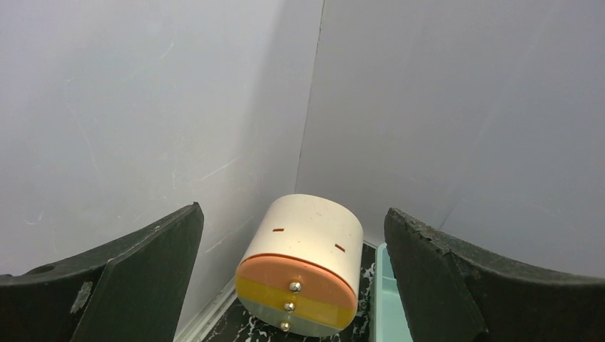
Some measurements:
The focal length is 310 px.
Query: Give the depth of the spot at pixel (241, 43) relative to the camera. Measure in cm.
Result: 46.1 centimeters
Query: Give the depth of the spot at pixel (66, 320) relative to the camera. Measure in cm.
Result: 6.2 centimeters
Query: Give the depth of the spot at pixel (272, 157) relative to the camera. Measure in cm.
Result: 71.8 centimeters
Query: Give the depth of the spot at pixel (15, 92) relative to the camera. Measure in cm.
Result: 24.6 centimeters
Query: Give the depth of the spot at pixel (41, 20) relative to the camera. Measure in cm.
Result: 24.1 centimeters
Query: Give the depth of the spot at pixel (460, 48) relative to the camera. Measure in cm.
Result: 57.2 centimeters
